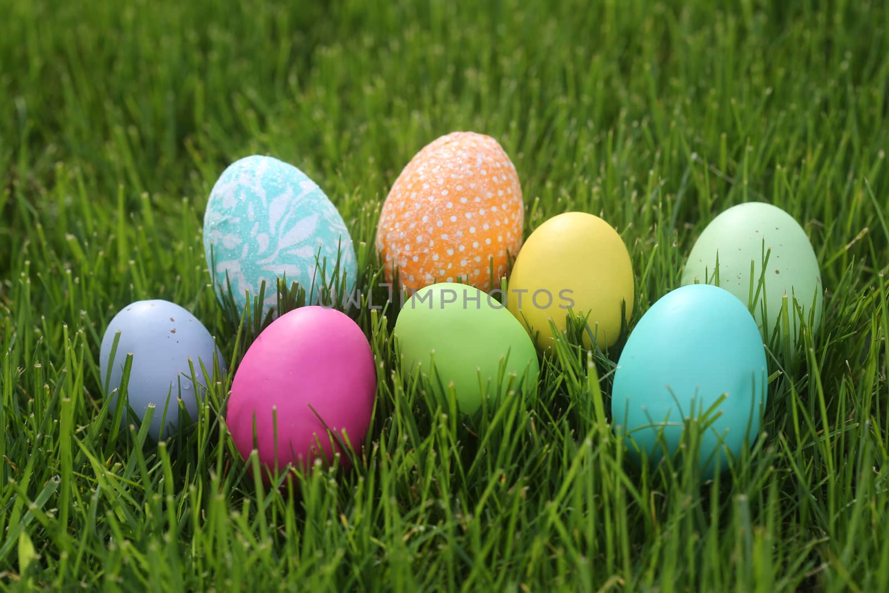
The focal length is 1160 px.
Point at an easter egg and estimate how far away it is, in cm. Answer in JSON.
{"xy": [693, 375], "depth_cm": 31.8}
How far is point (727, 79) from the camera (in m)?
0.489
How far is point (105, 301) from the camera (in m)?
0.417
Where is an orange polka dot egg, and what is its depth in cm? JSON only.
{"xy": [453, 215], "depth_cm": 37.1}
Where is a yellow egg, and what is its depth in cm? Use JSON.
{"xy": [573, 278], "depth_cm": 35.3}
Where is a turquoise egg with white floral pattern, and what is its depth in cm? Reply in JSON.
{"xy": [275, 233], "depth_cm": 37.2}
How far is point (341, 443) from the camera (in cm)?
33.3
